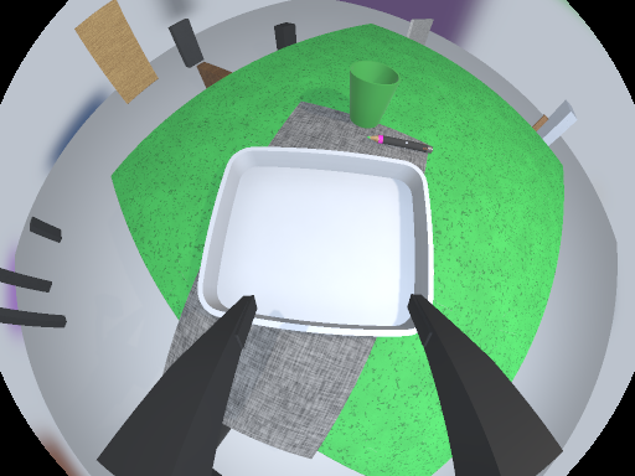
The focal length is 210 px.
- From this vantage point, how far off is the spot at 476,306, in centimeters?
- 23.1 cm
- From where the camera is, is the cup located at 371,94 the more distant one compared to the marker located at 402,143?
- no
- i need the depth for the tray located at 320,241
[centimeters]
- 25.3 cm
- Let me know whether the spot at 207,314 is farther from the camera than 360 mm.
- no
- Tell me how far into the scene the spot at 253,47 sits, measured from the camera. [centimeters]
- 176.7 cm
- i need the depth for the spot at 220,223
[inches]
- 9.2 in
